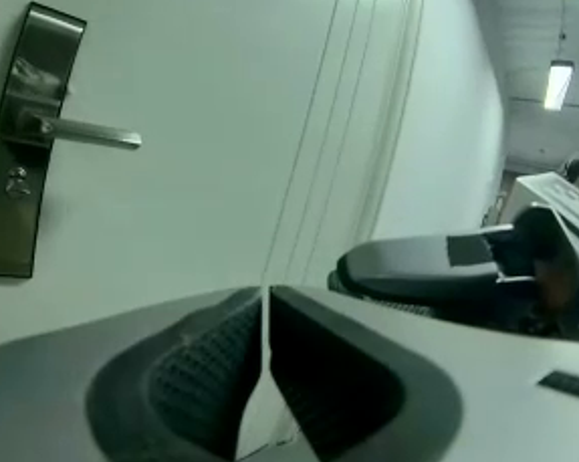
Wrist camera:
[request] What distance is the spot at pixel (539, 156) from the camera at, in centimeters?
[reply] 387.2 centimeters
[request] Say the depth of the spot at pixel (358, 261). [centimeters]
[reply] 15.9 centimeters
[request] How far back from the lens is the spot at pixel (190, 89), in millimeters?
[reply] 395 millimeters
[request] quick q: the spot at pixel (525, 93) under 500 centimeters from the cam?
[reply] yep
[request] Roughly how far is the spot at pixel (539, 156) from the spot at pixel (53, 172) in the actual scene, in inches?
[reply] 215.8 inches
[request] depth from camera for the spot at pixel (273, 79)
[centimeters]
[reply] 49.7 centimeters
